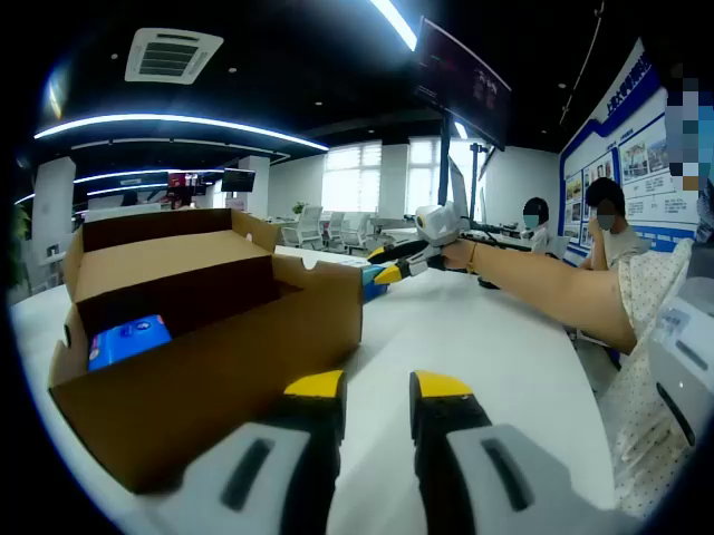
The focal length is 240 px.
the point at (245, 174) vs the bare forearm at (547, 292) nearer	The bare forearm at (547, 292)
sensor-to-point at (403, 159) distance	4.46 meters
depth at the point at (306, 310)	0.18 meters
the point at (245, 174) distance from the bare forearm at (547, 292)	3.86 meters
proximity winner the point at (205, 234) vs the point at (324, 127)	The point at (205, 234)
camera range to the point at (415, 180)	4.46 meters
